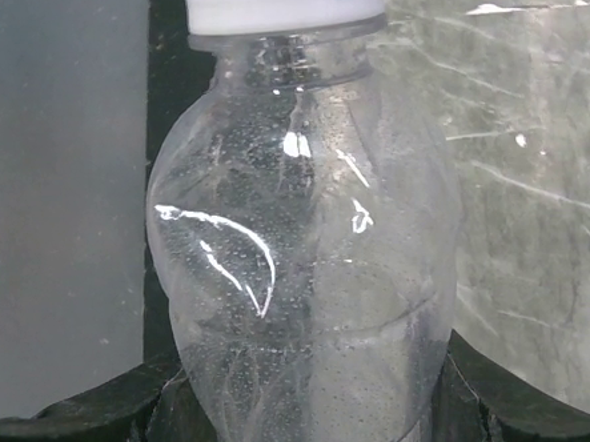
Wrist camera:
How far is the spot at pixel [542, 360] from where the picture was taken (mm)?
294 mm

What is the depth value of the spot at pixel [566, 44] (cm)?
31.1 cm

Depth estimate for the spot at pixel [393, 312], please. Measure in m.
0.076 m

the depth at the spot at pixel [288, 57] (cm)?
7.6 cm

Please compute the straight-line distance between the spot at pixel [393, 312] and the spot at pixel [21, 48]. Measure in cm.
43.6 cm

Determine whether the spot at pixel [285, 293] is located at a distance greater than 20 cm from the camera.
no

